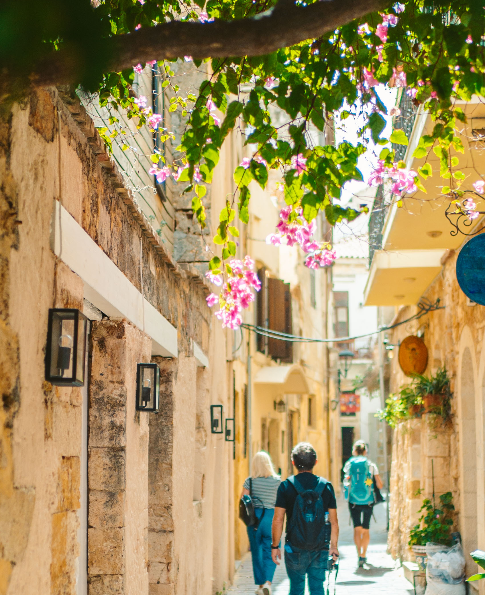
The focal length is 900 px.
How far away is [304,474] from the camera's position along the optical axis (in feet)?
24.1

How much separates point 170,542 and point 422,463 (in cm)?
572

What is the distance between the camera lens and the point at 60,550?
3144 mm

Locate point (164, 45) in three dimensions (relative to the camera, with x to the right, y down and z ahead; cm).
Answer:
(-18, -58, 207)

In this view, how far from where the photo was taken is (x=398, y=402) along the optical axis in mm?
11578

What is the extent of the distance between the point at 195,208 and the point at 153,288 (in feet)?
6.79

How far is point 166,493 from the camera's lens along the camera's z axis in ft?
21.0

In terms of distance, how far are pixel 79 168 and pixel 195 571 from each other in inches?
191

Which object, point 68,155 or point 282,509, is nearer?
point 68,155

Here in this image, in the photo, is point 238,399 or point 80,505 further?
point 238,399

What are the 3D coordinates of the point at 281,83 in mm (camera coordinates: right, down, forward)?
(135, -732, 3073)

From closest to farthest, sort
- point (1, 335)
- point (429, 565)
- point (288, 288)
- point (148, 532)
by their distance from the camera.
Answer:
point (1, 335), point (148, 532), point (429, 565), point (288, 288)

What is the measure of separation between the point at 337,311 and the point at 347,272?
172cm

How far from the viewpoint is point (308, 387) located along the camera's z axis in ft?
57.7

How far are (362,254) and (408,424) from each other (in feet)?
37.8

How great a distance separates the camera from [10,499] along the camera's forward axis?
250cm

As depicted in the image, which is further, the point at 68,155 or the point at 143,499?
the point at 143,499

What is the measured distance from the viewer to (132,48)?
2.07 metres

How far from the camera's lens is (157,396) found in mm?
5636

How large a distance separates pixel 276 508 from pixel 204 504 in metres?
1.38

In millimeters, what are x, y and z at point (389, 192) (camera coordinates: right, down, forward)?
(1174, -833, 7143)

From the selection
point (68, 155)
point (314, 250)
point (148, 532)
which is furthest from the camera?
point (148, 532)

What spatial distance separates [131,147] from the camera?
584 centimetres
